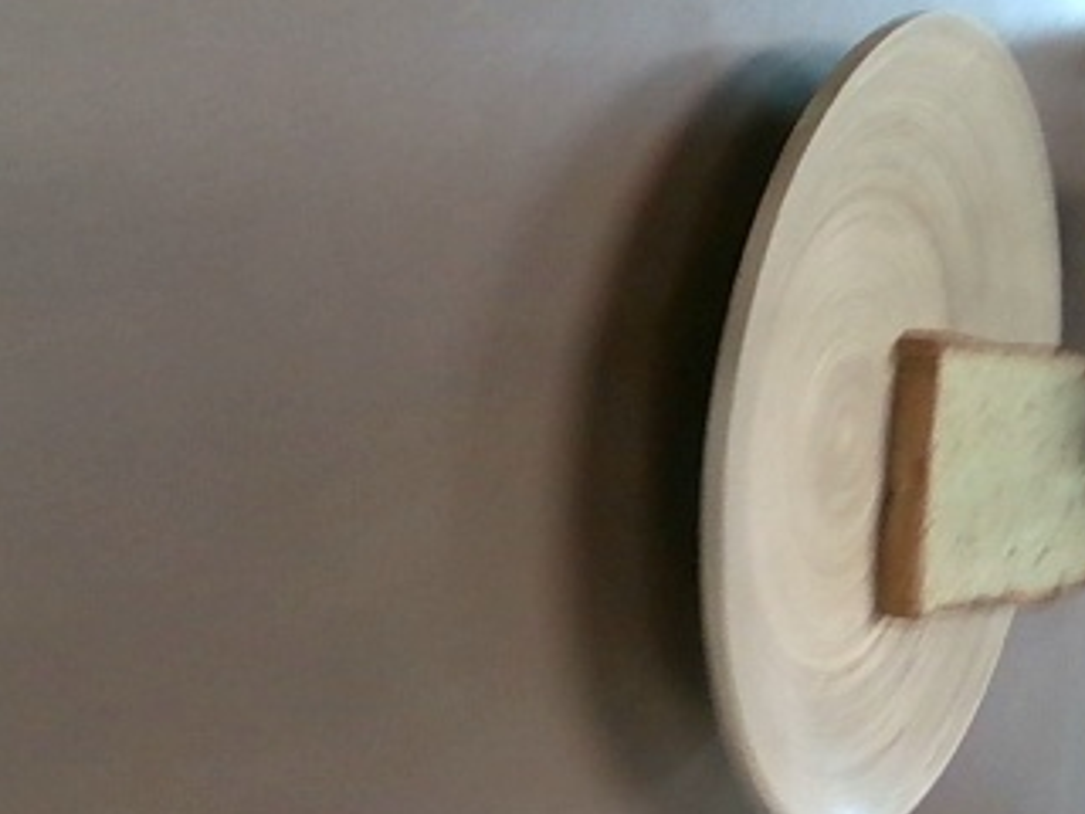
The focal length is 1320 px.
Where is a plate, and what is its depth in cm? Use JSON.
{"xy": [910, 205], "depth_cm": 48.7}
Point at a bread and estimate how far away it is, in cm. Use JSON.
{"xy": [1008, 432], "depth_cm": 55.0}
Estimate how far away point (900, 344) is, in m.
0.512
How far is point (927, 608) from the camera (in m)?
0.528
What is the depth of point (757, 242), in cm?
36.9
